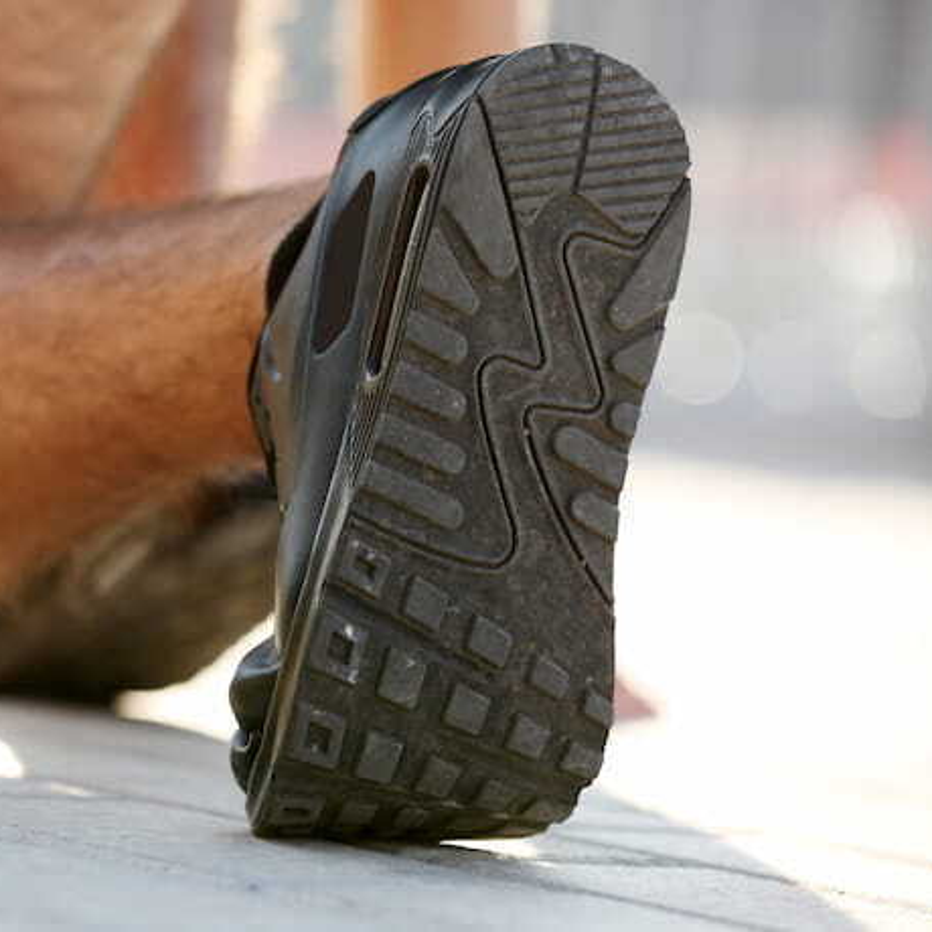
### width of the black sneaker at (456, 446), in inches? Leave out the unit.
4.4

